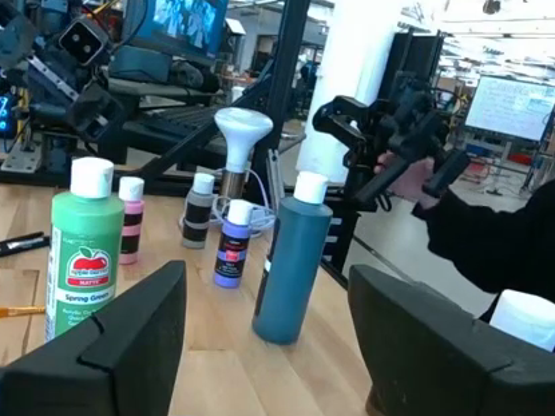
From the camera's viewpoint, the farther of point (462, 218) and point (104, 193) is point (462, 218).
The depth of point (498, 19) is 430.4 cm.
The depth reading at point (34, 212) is 54.3 cm.
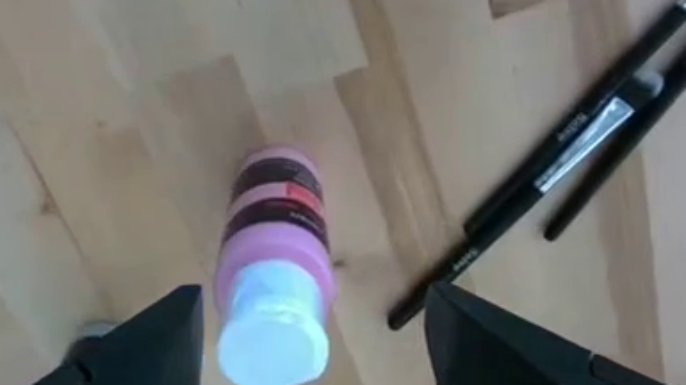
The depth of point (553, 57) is 21.3 cm.
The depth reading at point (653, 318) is 26.3 cm.
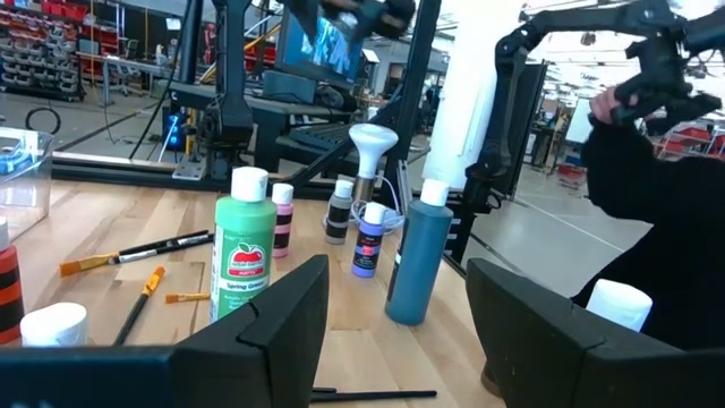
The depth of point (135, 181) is 63.4 cm.
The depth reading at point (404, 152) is 79.0 cm.
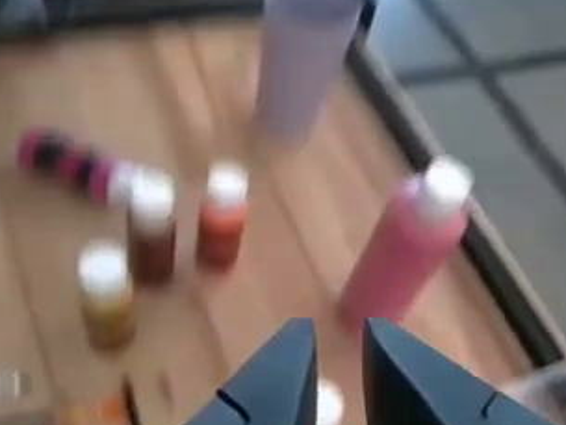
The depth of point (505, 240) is 167.6 cm.
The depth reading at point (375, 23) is 217.1 cm.
